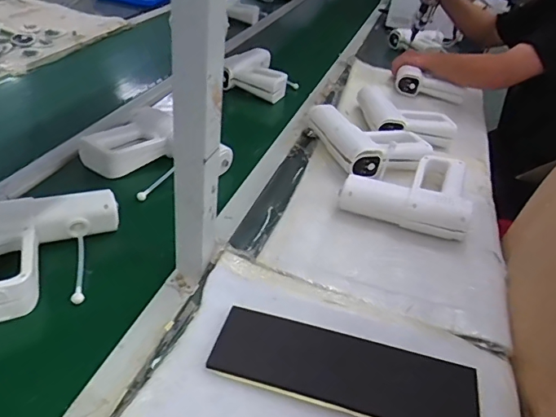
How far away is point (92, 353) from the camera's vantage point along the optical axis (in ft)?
2.139

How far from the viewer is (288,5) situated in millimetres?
2107

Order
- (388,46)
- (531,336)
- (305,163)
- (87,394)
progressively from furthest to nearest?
(388,46), (305,163), (531,336), (87,394)

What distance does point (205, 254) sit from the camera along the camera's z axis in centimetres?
62.3

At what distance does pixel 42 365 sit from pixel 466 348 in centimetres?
56.0

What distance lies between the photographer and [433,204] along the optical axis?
745mm

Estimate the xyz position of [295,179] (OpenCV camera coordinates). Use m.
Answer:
(0.032, -0.053, 0.852)

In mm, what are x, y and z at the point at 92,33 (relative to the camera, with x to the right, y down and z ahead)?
(-551, -519, 1371)

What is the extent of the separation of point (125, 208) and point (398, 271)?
458mm

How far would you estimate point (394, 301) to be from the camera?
0.620m

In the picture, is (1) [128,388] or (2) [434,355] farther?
(2) [434,355]

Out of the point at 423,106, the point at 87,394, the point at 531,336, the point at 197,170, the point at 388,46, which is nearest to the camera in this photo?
the point at 87,394

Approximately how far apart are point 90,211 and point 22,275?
146 millimetres

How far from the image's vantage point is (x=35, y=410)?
1.997 ft

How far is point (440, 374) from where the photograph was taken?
54.1cm

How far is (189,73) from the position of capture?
462 mm

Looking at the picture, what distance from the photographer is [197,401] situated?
485 mm

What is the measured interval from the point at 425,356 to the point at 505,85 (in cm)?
89.0

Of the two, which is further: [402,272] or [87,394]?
[402,272]

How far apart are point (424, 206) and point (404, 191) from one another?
0.127 ft

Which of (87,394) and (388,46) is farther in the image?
(388,46)

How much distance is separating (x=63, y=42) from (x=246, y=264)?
1006mm

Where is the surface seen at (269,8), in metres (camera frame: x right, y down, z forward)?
(-0.040, -0.930, 2.145)
